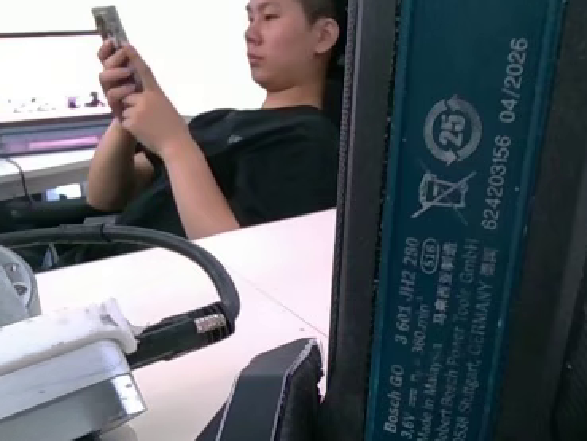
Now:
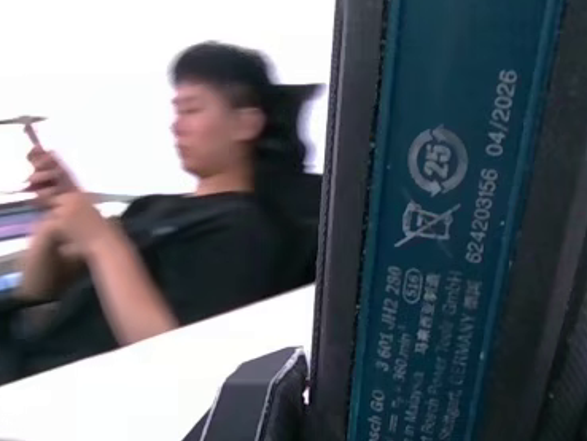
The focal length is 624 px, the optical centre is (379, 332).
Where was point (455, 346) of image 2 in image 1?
moved
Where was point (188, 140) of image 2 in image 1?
[262, 49]
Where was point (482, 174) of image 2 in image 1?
moved
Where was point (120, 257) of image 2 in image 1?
[190, 162]
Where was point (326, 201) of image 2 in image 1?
on the gripper
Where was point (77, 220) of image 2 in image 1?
[147, 122]
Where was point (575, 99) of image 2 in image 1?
on the gripper
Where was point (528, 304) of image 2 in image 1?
on the gripper
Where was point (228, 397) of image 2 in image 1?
on the gripper
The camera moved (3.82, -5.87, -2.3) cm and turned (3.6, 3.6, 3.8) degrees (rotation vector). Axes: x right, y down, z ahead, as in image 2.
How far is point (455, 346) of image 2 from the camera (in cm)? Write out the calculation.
Same point in image 1: it moved, so can't triangulate
Depth ≈ 6.4 cm
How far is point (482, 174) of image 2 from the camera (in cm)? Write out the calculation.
Same point in image 1: it moved, so can't triangulate
Depth ≈ 5.9 cm
